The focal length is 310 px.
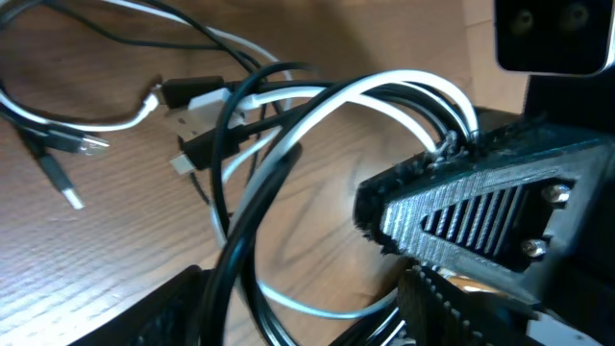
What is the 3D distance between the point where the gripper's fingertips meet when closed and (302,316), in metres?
0.261

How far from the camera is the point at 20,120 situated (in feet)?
0.545

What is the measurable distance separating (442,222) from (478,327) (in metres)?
0.040

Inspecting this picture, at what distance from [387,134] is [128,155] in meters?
0.348

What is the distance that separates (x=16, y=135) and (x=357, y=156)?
324 mm

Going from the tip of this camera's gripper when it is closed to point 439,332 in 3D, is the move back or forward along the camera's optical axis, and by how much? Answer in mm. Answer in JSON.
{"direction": "back", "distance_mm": 19}

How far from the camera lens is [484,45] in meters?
0.726

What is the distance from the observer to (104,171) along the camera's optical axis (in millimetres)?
196

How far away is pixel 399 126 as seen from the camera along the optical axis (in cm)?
48.6

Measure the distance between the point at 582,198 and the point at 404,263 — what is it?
1.395ft

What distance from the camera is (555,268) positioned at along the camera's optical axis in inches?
4.26

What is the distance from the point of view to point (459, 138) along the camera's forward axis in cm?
10.7

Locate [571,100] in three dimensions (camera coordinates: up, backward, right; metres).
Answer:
(0.028, -0.120, 0.101)

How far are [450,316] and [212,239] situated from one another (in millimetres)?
212

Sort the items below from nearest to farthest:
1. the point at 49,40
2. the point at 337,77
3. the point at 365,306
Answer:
the point at 49,40 → the point at 337,77 → the point at 365,306

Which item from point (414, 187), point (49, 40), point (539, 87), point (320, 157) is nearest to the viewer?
point (414, 187)

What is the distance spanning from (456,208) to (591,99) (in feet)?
0.234

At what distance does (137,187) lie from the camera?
0.210m

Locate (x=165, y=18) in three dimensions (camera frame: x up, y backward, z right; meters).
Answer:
(0.112, -0.223, -0.104)

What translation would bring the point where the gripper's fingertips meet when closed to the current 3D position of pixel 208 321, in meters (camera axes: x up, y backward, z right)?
(-0.001, 0.022, -0.023)

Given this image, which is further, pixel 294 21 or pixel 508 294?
pixel 294 21

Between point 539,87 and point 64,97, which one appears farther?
point 64,97

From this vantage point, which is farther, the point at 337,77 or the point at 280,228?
the point at 337,77

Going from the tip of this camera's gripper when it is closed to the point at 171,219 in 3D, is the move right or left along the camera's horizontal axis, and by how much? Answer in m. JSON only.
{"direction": "left", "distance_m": 0.100}

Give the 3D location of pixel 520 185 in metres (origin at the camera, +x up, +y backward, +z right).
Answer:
(-0.004, -0.099, 0.067)

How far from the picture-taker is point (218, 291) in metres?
0.074

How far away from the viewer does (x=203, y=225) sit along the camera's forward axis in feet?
0.806
